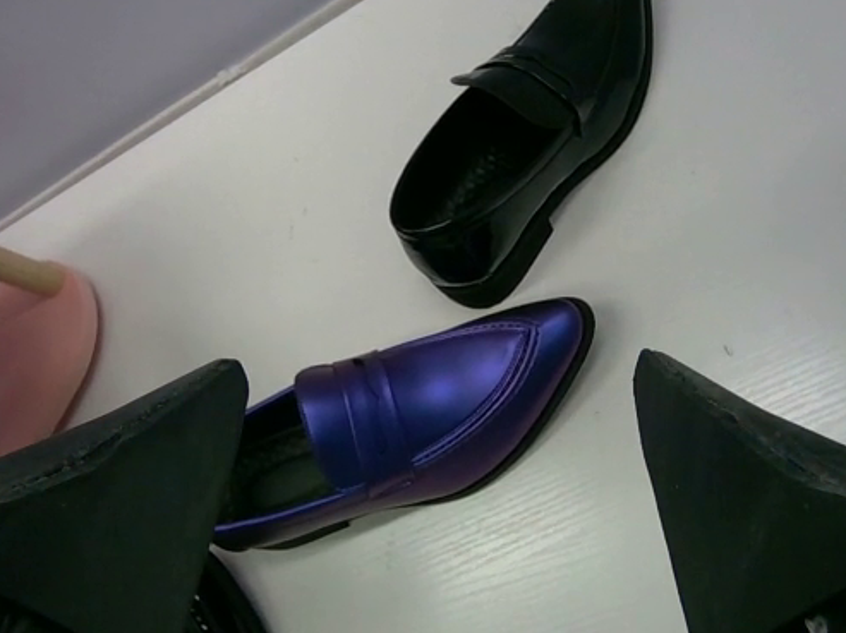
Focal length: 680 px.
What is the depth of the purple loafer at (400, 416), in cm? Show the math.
Real size ≈ 9.9 cm
Edge pixels: (381, 352), (425, 502)
Size in the image = √((425 − 381)² + (502 − 352)²) = 156 px
Depth = focal length × real size / size in the image = 680 × 9.9 / 156 = 43.2 cm
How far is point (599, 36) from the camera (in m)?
0.465
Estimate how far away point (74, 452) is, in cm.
9.2
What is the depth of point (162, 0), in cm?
62.7
